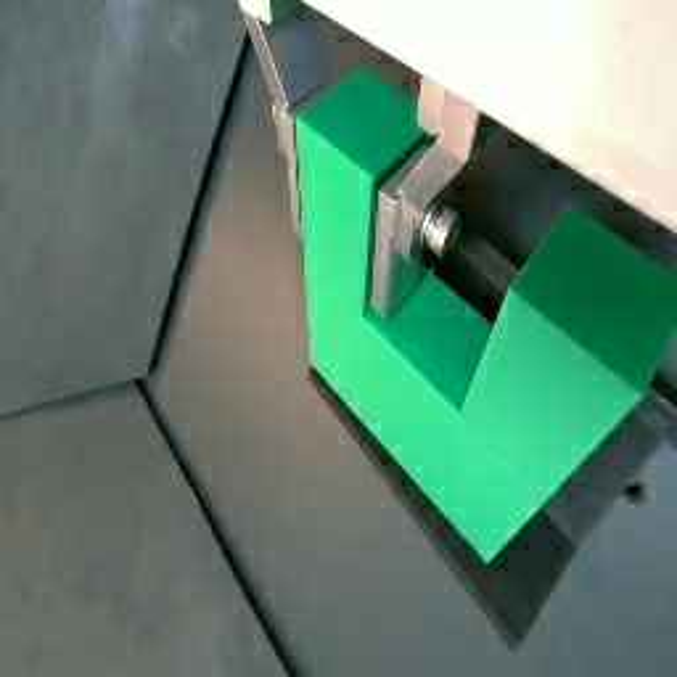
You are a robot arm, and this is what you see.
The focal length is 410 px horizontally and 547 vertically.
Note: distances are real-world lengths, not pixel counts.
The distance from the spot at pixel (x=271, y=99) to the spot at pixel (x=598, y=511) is 237mm.
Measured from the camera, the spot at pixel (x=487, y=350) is 106mm away.
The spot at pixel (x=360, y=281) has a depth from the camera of 133mm.
